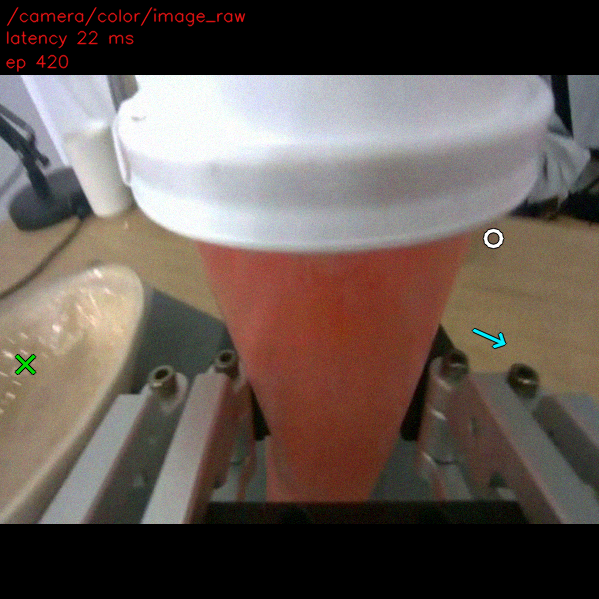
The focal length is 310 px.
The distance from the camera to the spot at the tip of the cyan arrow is 23.0 cm.
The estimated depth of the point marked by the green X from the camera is 24.0 cm.
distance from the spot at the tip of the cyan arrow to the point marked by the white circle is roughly 10.6 cm
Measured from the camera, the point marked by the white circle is 30.0 cm away.
